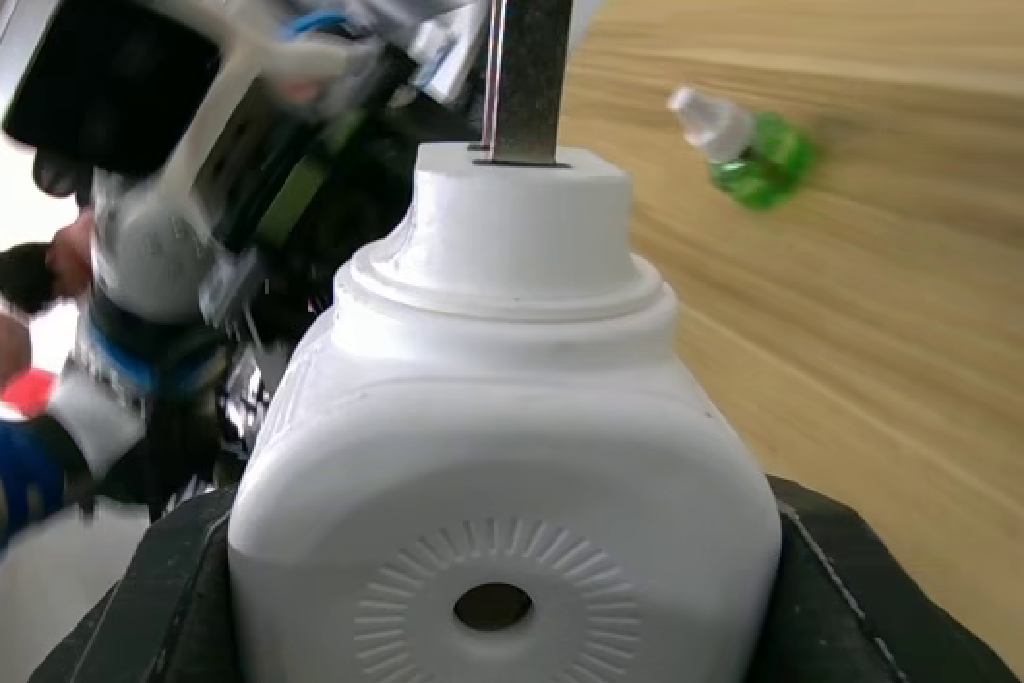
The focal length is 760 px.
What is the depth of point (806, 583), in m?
0.073
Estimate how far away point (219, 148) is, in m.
0.179
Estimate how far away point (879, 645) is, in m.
0.061
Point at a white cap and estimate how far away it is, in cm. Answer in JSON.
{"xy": [719, 128], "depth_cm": 38.1}
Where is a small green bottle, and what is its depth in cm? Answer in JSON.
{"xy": [757, 155], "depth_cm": 38.7}
